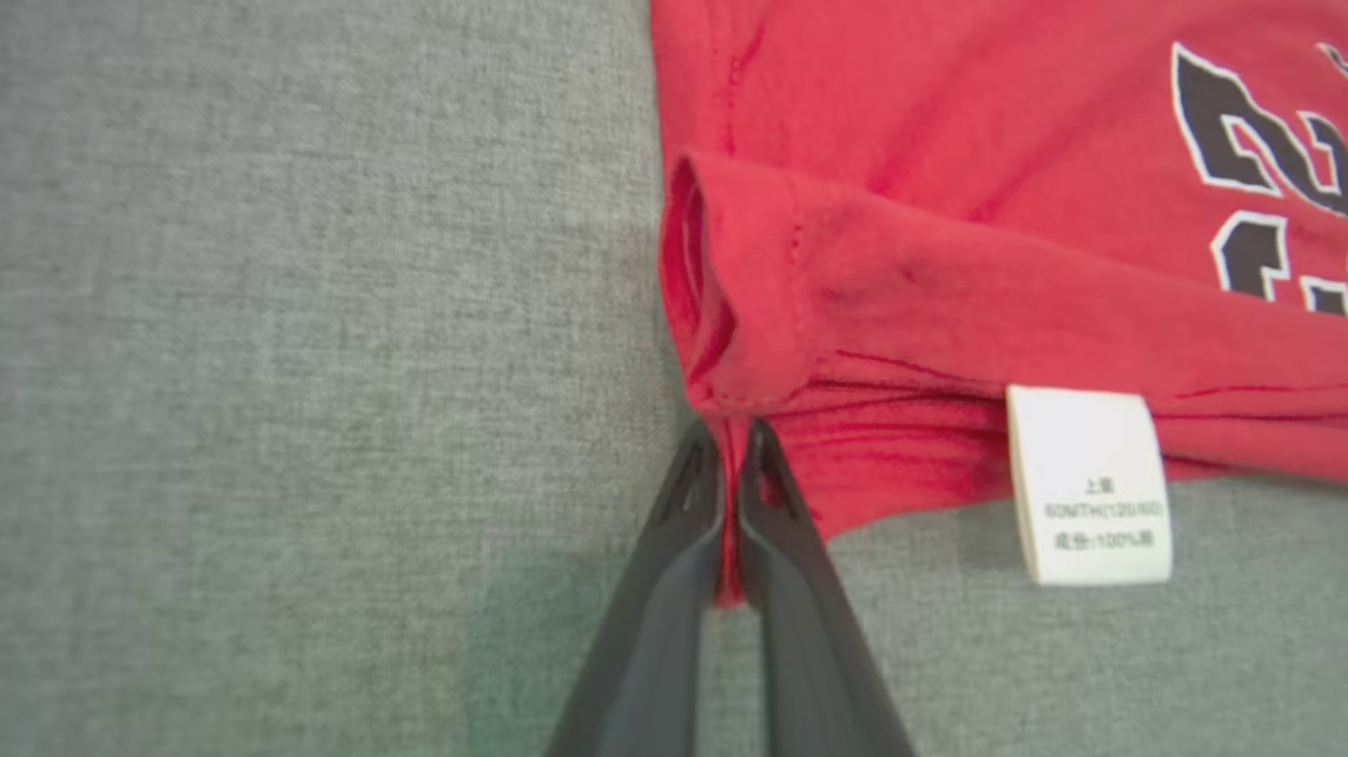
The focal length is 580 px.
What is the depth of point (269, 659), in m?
0.08
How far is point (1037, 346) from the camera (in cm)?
10.4
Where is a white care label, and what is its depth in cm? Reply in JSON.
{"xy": [1087, 463], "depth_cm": 9.5}
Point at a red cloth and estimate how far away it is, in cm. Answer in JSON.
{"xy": [992, 192], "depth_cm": 12.2}
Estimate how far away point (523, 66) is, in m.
0.10
